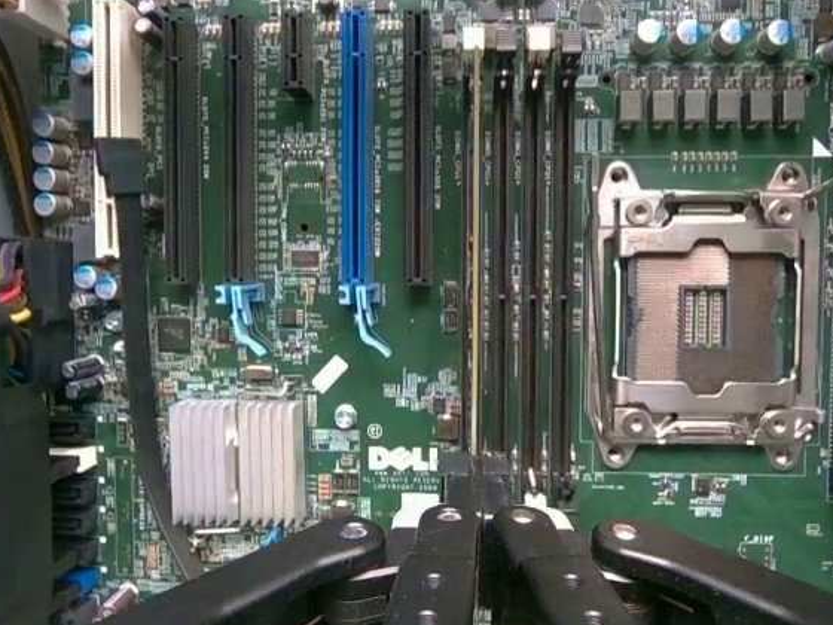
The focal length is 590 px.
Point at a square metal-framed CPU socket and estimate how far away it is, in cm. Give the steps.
Position in the image: (702, 304)
Edge pixels: (705, 191), (705, 444)
Size in pixels = 444 − 191 = 253 px
Physical size ≈ 8.4 cm
Depth = focal length × physical size / size in pixels = 590 × 8.4 / 253 = 19.6 cm
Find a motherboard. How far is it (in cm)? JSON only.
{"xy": [485, 213], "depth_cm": 19.7}
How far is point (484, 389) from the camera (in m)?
0.198
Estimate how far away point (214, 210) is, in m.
0.204
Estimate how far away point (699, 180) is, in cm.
19.5
